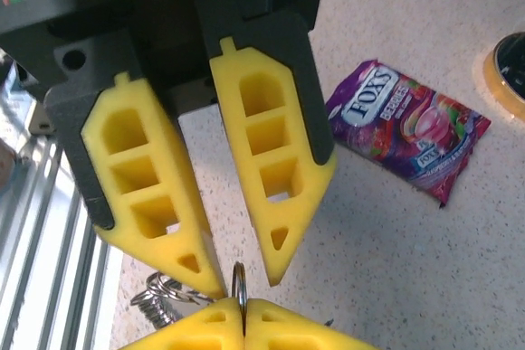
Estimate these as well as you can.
How far should the end effector advance along its axis to be level with the purple candy packet near (x=405, y=126)?
It's 0.293 m.
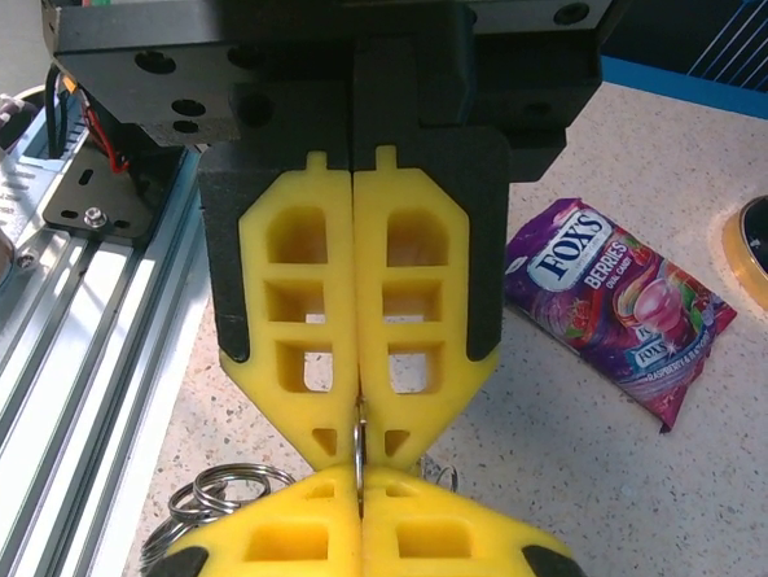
How far should the end effector advance along its axis to be level with the sweet packet near (x=593, y=285)?
It's 0.260 m.
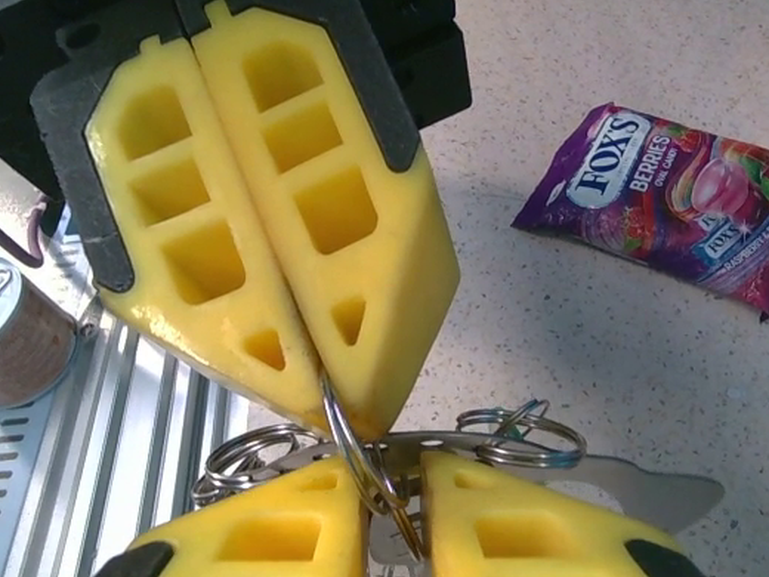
How far should the end effector advance along its axis to be level with the purple candy packet near (x=698, y=204)?
It's 0.278 m.
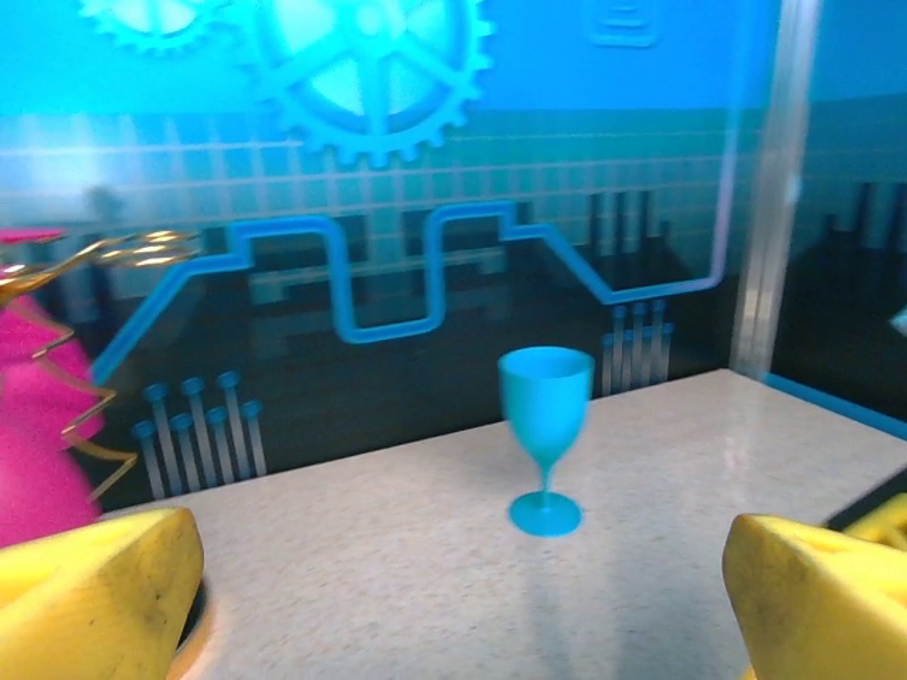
How far should the end effector advance along its axis to be level with the blue goblet near (x=546, y=381)?
It's 0.335 m.
